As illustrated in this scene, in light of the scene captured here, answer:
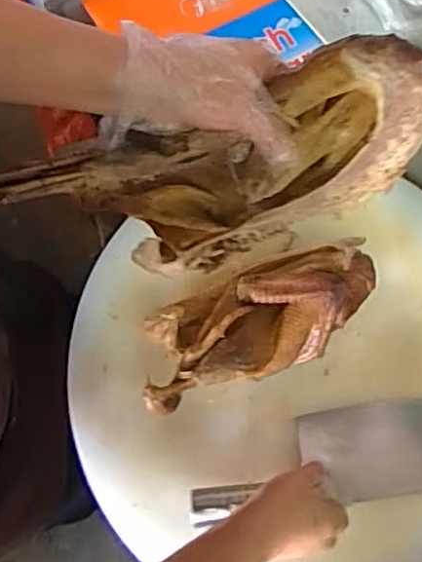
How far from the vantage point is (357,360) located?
69.2 cm

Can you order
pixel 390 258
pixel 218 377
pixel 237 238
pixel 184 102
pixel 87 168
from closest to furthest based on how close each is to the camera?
pixel 184 102 < pixel 87 168 < pixel 237 238 < pixel 218 377 < pixel 390 258

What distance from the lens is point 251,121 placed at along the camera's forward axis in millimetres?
377

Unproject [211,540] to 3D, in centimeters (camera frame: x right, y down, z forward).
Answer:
(0.1, 19.3, 52.1)

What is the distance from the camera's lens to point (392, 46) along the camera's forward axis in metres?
0.350

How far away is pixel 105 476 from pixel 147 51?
465 millimetres

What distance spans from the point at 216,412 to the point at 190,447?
0.140 feet

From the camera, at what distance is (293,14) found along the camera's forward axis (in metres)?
0.716

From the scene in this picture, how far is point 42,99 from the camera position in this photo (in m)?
0.391

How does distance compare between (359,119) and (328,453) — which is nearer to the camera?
(359,119)

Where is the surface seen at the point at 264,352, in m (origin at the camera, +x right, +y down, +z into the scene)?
(0.053, 0.065, 0.630)

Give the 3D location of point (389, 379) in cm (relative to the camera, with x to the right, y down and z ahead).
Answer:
(19.0, 10.0, 68.7)

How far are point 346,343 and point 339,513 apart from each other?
0.560 ft

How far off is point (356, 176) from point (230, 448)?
362mm

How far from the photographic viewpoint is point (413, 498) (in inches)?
24.73

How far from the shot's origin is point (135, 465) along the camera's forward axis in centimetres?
67.5

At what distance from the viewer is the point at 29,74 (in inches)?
14.63

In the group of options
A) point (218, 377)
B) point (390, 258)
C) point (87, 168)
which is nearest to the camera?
point (87, 168)

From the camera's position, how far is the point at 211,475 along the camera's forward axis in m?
0.660

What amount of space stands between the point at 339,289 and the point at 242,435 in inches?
7.24

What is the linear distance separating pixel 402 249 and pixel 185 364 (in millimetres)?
275

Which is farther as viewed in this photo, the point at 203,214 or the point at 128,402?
the point at 128,402
